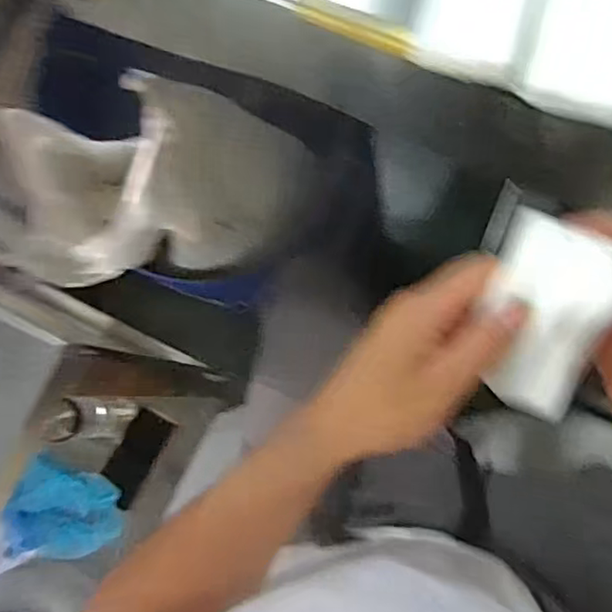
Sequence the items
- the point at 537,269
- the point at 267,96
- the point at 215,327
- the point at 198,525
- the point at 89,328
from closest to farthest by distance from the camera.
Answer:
the point at 537,269
the point at 198,525
the point at 267,96
the point at 89,328
the point at 215,327

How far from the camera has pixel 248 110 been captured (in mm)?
893

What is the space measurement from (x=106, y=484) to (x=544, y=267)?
847mm

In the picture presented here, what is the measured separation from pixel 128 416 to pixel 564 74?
842mm

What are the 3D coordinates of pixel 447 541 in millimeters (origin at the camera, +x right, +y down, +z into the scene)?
(126, 209, 525)

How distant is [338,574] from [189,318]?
949mm

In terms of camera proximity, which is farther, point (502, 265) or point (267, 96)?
point (267, 96)

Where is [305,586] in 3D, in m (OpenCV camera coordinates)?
(0.000, 0.168, 0.359)

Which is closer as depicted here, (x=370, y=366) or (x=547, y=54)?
(x=370, y=366)

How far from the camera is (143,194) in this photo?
2.438 feet

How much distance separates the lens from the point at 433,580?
389 millimetres

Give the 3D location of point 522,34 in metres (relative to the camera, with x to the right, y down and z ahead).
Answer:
(0.152, -0.189, 0.422)

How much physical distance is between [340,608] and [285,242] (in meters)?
0.693

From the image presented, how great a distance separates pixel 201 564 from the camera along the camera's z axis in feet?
1.241

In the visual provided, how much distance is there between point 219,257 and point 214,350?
0.403 metres

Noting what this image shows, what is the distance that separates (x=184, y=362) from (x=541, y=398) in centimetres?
83.7

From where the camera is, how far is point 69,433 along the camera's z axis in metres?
0.916

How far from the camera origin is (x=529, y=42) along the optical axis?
0.422 meters

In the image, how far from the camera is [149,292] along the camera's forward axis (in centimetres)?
126.6

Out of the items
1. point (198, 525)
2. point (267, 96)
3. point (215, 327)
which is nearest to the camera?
point (198, 525)

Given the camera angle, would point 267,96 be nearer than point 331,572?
No

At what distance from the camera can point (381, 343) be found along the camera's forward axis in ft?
1.141

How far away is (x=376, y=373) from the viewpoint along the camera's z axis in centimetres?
34.6
